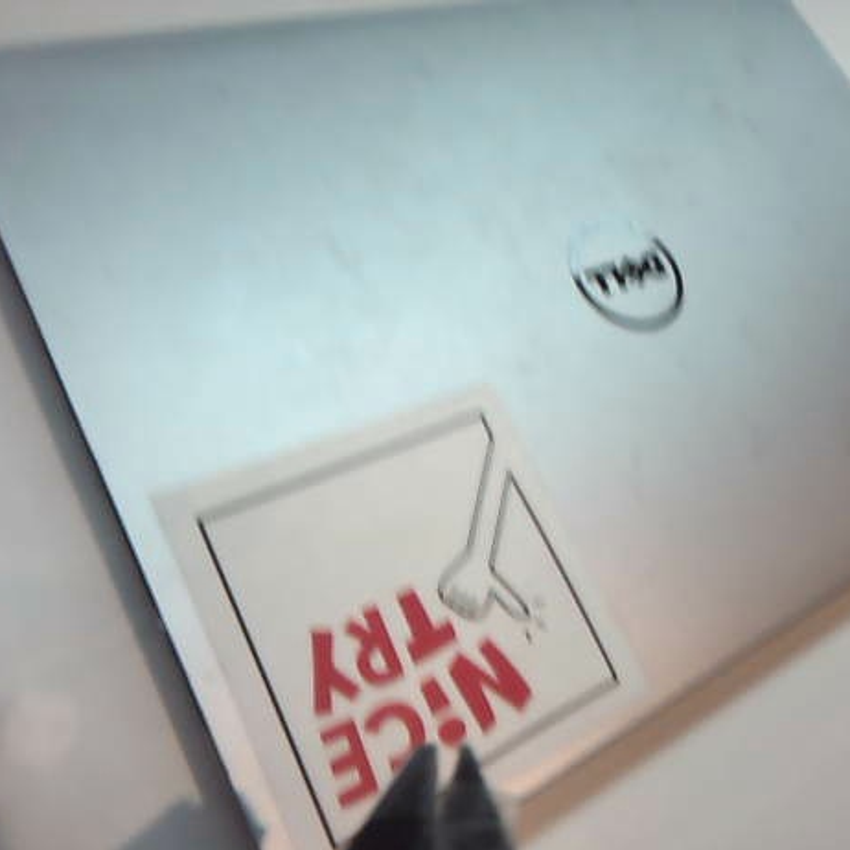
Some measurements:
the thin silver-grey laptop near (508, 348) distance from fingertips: 6.2 inches
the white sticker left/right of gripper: Left
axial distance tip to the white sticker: 3.6 inches
